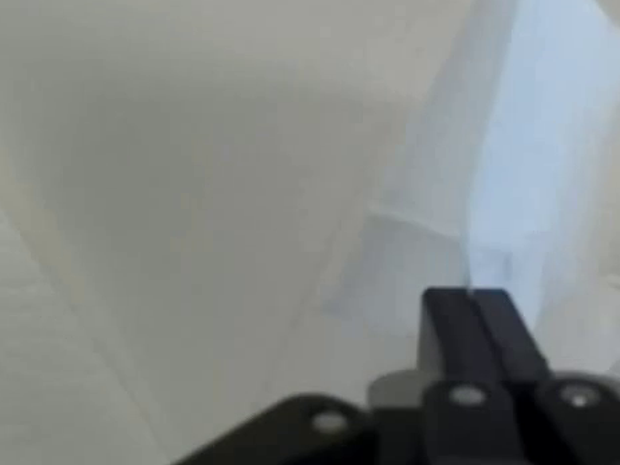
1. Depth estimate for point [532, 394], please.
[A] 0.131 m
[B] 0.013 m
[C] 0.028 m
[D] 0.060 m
[A] 0.131 m
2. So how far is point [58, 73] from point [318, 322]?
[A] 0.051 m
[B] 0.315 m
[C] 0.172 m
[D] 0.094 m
[D] 0.094 m
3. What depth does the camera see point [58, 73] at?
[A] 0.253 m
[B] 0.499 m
[A] 0.253 m
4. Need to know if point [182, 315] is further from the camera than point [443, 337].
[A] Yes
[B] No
[A] Yes
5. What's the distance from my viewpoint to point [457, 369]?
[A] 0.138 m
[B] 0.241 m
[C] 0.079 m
[A] 0.138 m
